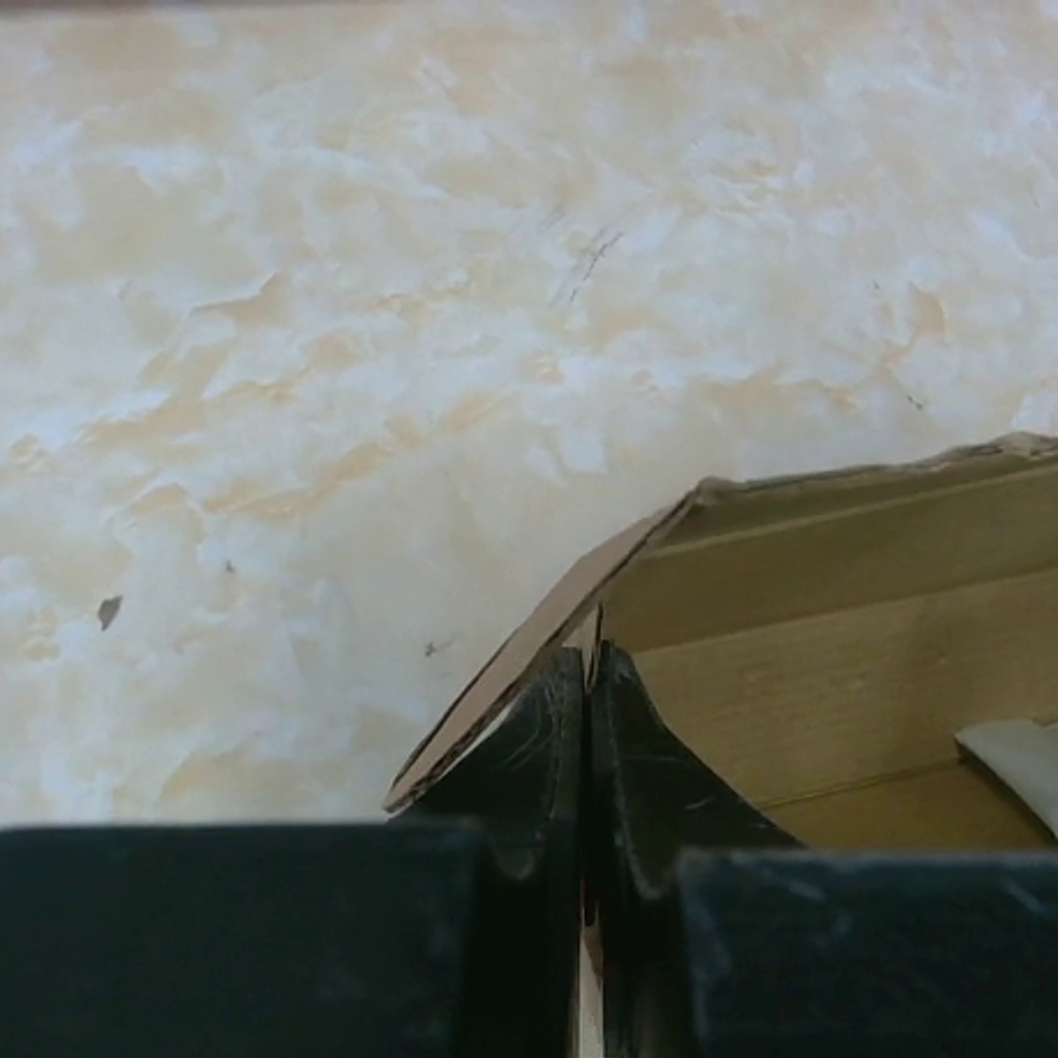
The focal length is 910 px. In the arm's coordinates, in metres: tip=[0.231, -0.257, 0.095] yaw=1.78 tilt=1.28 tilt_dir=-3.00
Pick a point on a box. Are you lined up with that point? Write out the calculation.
Box: at (816, 624)
Spot straight below the gripper: (513, 760)
Error right in the image ≈ 0.066 m
Error up in the image ≈ 0.030 m
Image right, in the arm's axes = (cos(yaw), sin(yaw)) = (cos(1.78), sin(1.78)) = (-0.208, 0.978)
Image up, in the arm's axes = (-sin(yaw), cos(yaw)) = (-0.978, -0.208)
Move = error right × image right + error up × image up = 0.066 × (-0.208, 0.978) + 0.030 × (-0.978, -0.208) = (-0.043, 0.058) m
Goal = tip + move = (0.231, -0.257) + (-0.043, 0.058) = (0.188, -0.199) m
Distance to move = √((-0.043)² + 0.058²) = 0.072 m
Lined up (within 0.02 m)? 0.072 ≥ 0.02, so no
